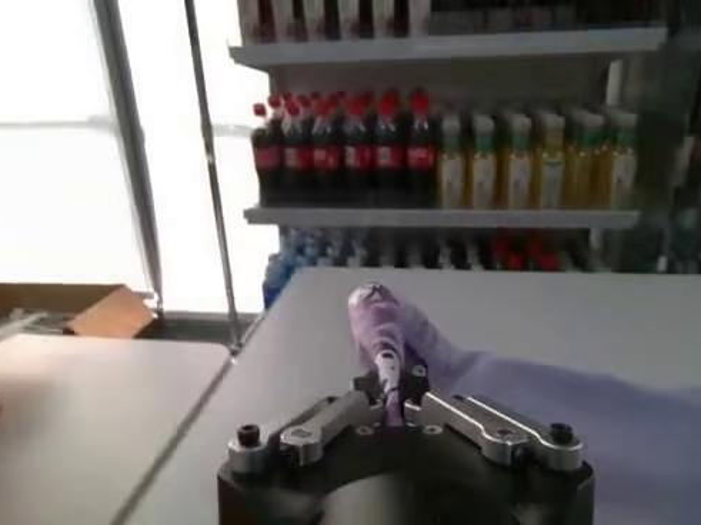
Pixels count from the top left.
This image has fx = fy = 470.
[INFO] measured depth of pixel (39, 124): 185 centimetres
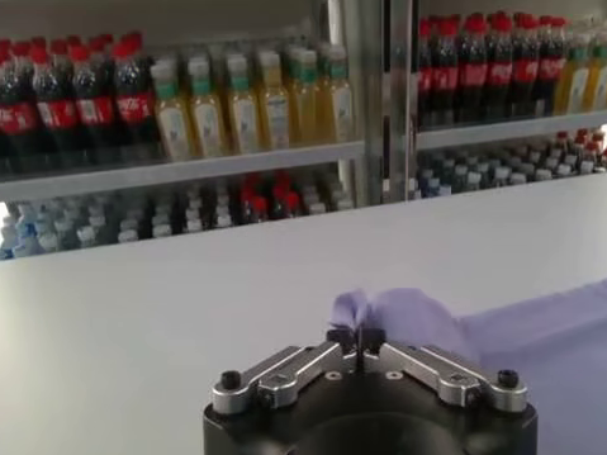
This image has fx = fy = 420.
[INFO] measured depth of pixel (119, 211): 108 centimetres
